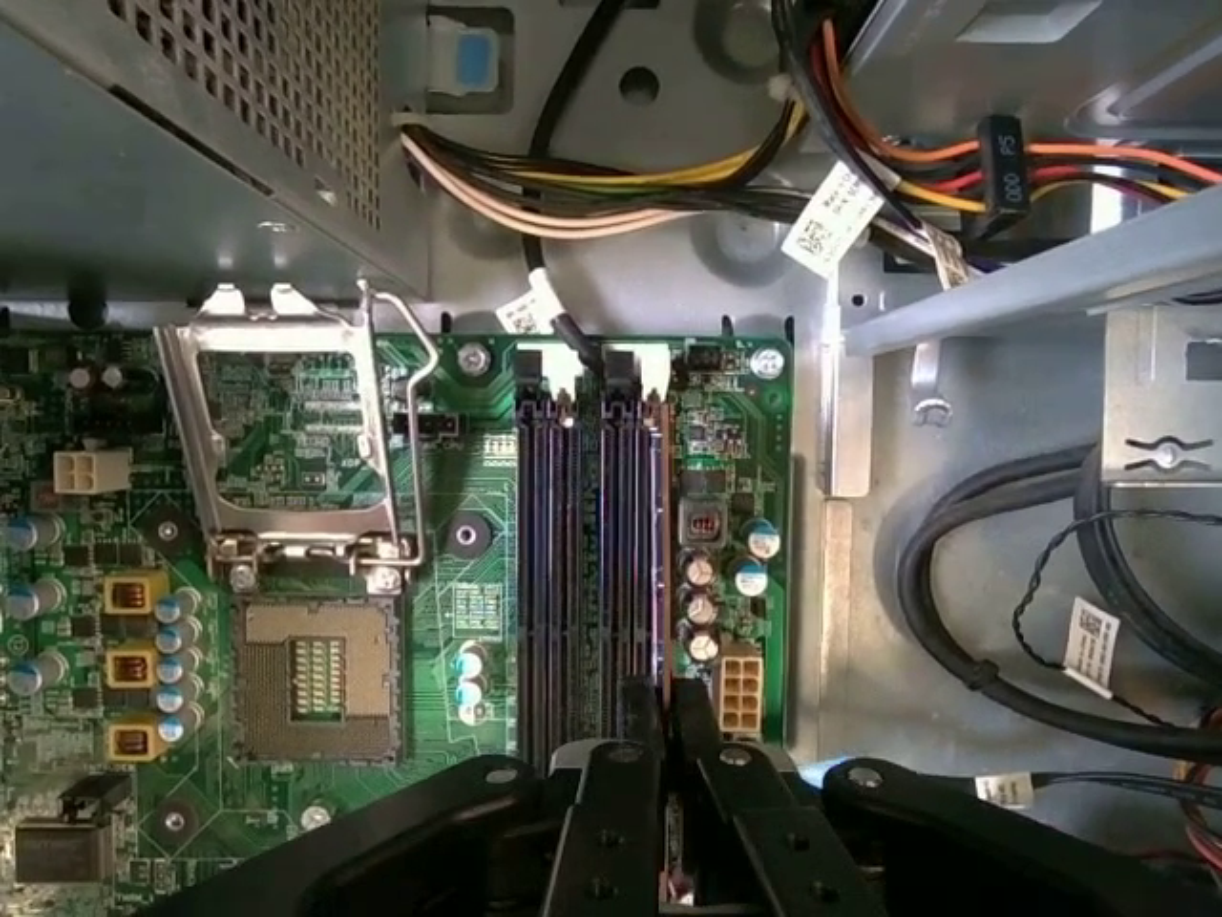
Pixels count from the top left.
how far is the silver processor socket from the camera along each axis (x right, y down, z forward)? give three numbers in centimetres.
=> (-7.5, 5.1, 18.9)
